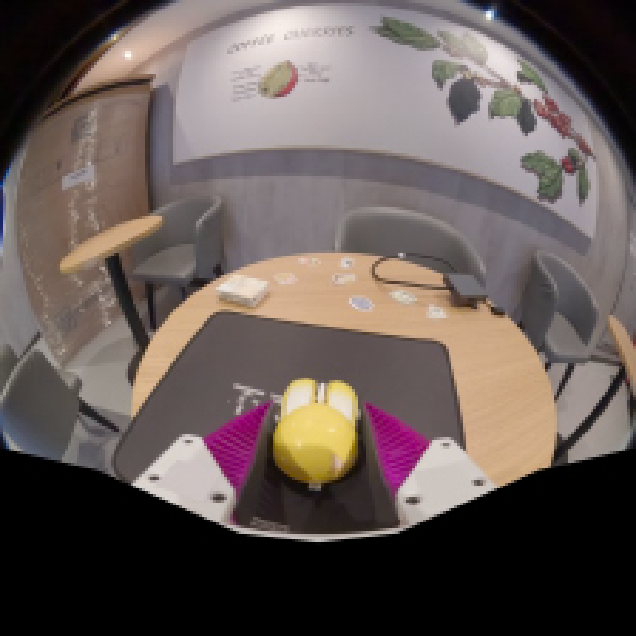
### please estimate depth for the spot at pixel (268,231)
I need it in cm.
148.3 centimeters

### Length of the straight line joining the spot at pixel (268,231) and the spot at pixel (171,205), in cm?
74.7 centimeters

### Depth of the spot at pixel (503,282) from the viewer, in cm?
124.3 centimeters

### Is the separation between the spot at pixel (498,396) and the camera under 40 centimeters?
yes

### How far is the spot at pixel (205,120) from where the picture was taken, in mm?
1048 millimeters

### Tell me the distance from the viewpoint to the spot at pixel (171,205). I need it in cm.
137.3 centimeters

